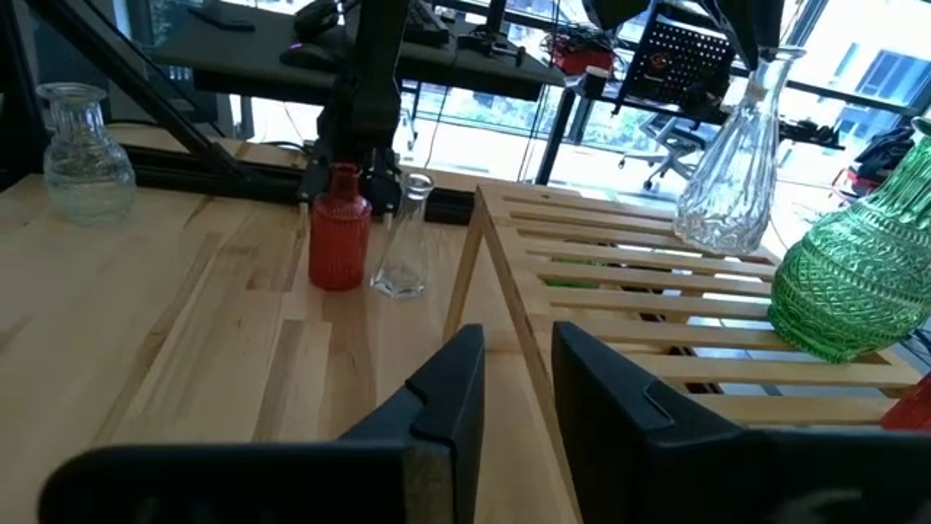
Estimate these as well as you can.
Question: Would telling the robot to swing its gripper rightward in the camera frame send it away from it or toward it, with respect to the red vase at [341, 216]?
Answer: away from it

Question: If the camera were level and pointing due south, would the green vase at [851, 284] be toward the west or east?
Answer: west

Question: Would it be false to say the green vase at [851, 284] is to the left of the red vase at [341, 216] from the camera's view?
Answer: yes

